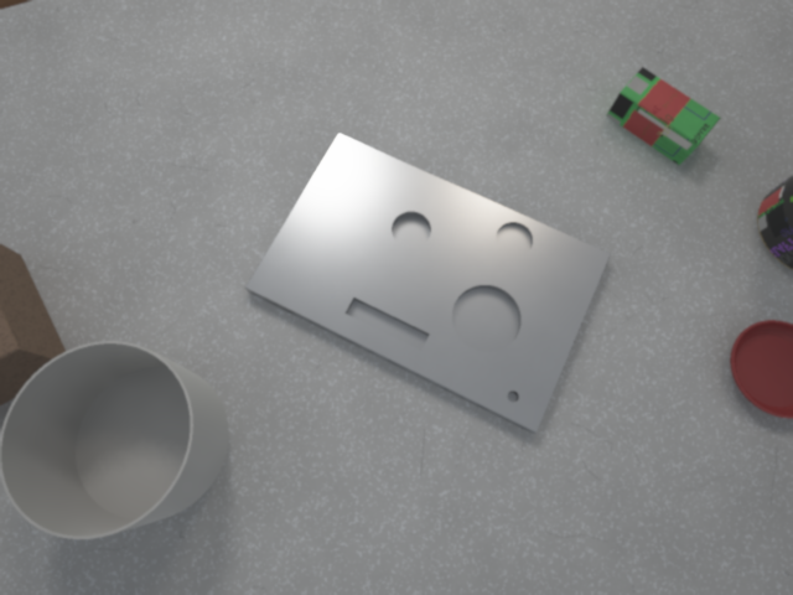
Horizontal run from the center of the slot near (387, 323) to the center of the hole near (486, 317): 6.0 cm
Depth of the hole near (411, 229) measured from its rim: 0.7 cm
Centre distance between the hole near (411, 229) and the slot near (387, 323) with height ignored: 6.3 cm
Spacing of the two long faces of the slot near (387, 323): 1.1 cm
